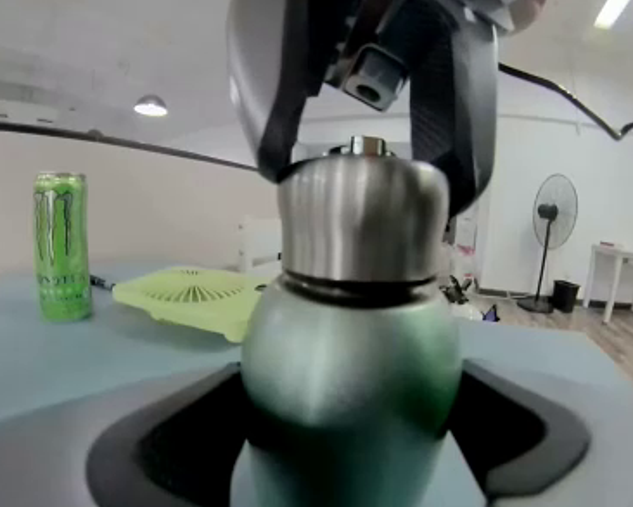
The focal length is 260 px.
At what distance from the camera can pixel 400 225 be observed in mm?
72

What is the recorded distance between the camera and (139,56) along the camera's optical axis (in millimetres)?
3139

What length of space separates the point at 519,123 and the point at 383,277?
3505 mm

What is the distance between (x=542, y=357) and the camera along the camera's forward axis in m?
0.19

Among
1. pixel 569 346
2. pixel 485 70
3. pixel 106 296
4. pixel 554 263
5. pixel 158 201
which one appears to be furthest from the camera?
pixel 554 263

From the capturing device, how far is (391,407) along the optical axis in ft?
0.23

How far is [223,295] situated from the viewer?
25.9cm

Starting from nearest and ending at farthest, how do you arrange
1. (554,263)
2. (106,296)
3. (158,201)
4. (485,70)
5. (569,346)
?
(485,70), (569,346), (106,296), (158,201), (554,263)

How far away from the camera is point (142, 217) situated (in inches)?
21.83

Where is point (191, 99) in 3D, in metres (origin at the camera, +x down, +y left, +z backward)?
(-2.710, 2.274, -4.016)

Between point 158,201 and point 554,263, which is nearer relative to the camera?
point 158,201

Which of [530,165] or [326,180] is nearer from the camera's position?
[326,180]

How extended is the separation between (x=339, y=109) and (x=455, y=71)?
153.23 inches

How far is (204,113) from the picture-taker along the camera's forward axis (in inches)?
163.93

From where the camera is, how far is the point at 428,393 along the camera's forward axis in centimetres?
7.4

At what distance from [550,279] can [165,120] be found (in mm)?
6499

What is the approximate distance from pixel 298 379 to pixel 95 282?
1.311 feet

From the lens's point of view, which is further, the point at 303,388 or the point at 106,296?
the point at 106,296

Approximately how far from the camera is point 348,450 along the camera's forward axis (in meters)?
0.07

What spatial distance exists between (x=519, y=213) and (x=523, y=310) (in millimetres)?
1080

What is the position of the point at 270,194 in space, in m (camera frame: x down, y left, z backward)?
(-0.222, 0.175, -0.966)

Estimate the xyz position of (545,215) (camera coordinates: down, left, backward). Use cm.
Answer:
(-39.2, -245.9, -220.0)

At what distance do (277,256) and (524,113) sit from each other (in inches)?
130.67
